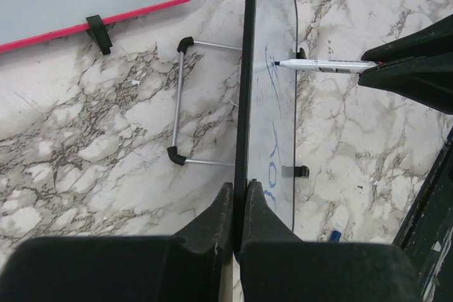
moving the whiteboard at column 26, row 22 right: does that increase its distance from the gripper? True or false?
false

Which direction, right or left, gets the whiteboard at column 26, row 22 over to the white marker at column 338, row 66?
right

